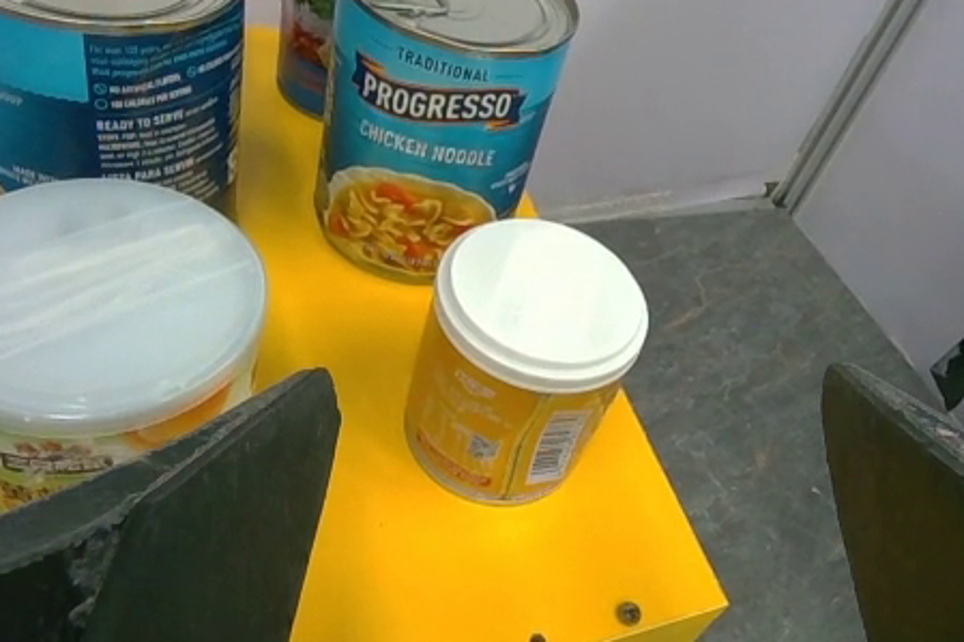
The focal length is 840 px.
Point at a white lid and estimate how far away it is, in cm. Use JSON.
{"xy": [82, 308], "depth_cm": 18.6}
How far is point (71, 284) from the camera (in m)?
0.189
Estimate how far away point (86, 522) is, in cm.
8.3
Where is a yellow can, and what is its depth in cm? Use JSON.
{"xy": [535, 336], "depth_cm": 24.0}
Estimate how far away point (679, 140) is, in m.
0.966
